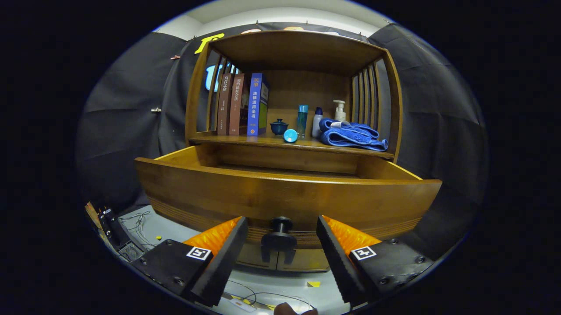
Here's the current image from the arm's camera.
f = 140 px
Operator: Which has the lower depth value, point (318, 73) or point (323, 155)? Format: JSON
Robot: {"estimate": "point (323, 155)"}
Operator: nearer the camera? the small cup located at (278, 127) or the folded blue towel located at (350, 133)
Format: JSON
Robot: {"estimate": "folded blue towel"}
Operator: Along the optical axis, what's the offset from point (298, 168) to point (271, 121) in centimeters? Roughly is fine. Format: JSON
Robot: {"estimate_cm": 21}
Operator: depth from camera for point (330, 166)
In centimeters, please. Roughly is fine. Format: JSON
Robot: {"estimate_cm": 42}
